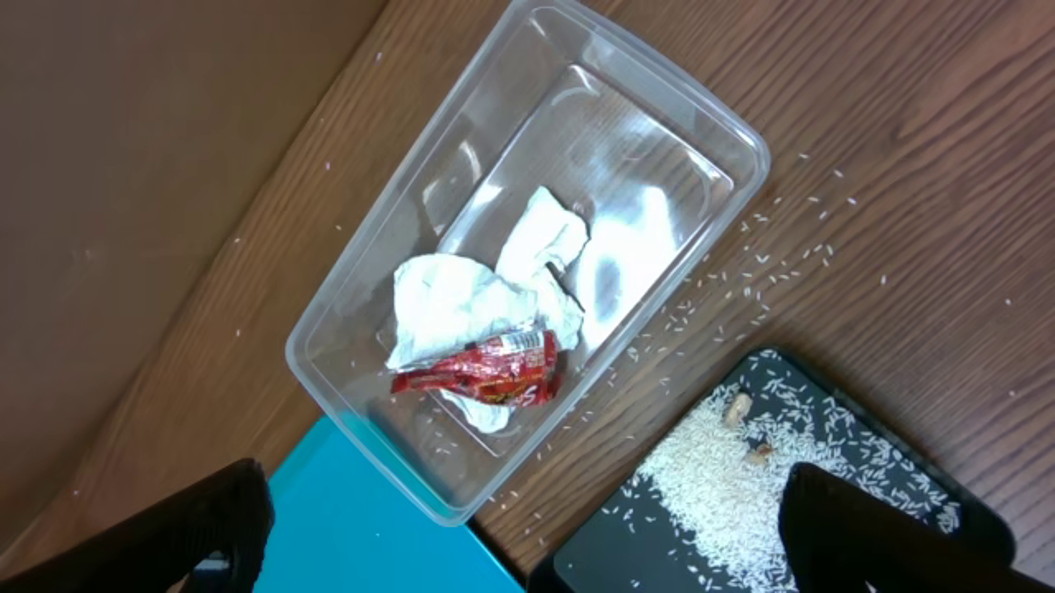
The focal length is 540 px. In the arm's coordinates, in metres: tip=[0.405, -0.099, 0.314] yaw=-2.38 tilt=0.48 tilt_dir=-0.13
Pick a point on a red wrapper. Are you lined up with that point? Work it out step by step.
Red wrapper: at (500, 371)
Where the gripper would land: (658, 316)
Gap right in the image ~ -0.116 m
Gap up in the image ~ -0.044 m
Image right, in the arm's axes = (cos(yaw), sin(yaw)) = (cos(-2.38), sin(-2.38)) = (-0.724, -0.690)
Image up, in the arm's axes = (-sin(yaw), cos(yaw)) = (0.690, -0.724)
Move = gap right * image right + gap up * image up = -0.116 * (-0.724, -0.690) + (-0.044) * (0.690, -0.724) = (0.054, 0.112) m
Target = tip + move = (0.405, -0.099) + (0.054, 0.112) = (0.459, 0.013) m
Distance to move = sqrt(0.054**2 + 0.112**2) = 0.124 m
Lined up (within 0.02 m)? 0.124 >= 0.02, so no
